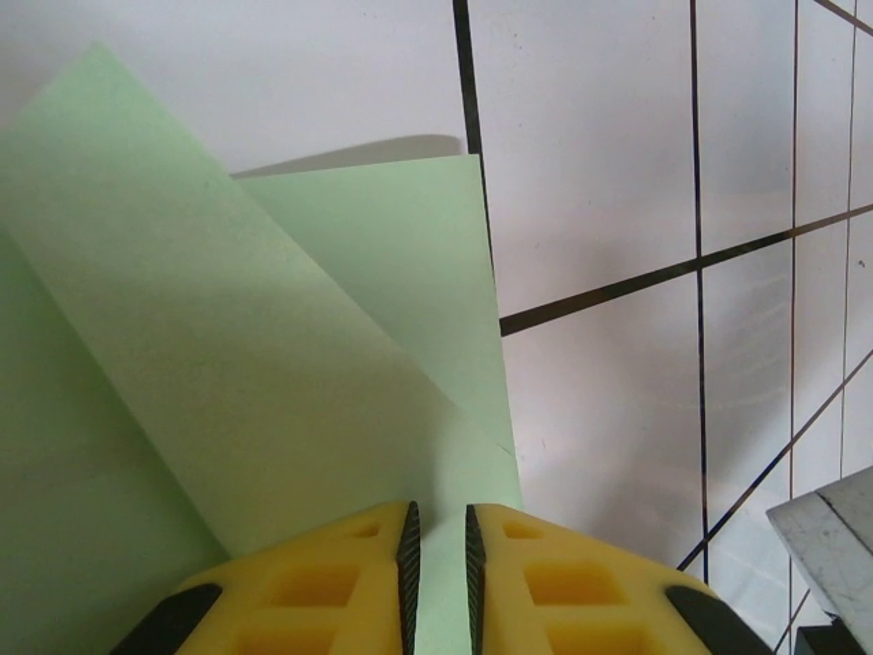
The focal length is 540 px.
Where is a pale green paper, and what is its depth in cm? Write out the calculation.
Position in the image: (280, 405)
Opposite edges: (165, 461), (338, 287)
Apparent size = sqrt((338 - 165)^2 + (461 - 287)^2) = 245 px
Actual size: about 3.5 cm
Distance = focal length * actual size / apparent size = 540 * 3.5 / 245 = 7.7 cm
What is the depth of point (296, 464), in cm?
8.4
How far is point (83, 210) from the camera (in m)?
0.06
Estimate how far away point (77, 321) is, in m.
0.06
